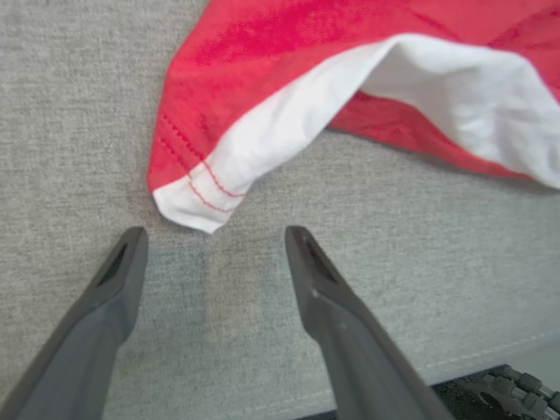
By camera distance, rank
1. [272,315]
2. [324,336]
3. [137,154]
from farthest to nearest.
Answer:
[272,315] > [137,154] > [324,336]

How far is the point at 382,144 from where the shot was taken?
0.13 m

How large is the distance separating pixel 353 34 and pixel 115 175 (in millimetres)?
87

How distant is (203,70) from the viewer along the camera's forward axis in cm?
9.7

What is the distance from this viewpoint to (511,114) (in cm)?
11.5

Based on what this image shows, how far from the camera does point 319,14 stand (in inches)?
4.29

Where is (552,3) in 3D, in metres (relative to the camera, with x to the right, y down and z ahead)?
(0.101, -0.077, 0.136)

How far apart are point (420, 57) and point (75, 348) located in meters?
0.10

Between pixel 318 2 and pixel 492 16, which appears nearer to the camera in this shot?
pixel 318 2

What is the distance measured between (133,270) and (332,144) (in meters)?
0.07

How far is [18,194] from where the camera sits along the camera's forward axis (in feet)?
0.28

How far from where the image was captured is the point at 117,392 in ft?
0.35

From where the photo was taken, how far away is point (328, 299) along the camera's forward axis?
77 millimetres

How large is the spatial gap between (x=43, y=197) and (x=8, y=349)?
0.150 feet

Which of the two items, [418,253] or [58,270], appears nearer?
[58,270]

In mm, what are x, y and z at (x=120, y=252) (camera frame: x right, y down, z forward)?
(-42, 11, 88)

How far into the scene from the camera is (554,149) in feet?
0.42

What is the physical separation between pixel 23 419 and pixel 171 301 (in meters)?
0.06

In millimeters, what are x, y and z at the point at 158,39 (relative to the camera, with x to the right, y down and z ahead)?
(-37, -53, 101)

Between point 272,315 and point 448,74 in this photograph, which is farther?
point 272,315

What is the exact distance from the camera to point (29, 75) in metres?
0.09

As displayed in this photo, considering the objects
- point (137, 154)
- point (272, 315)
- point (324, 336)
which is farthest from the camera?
point (272, 315)

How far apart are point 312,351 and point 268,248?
42 mm
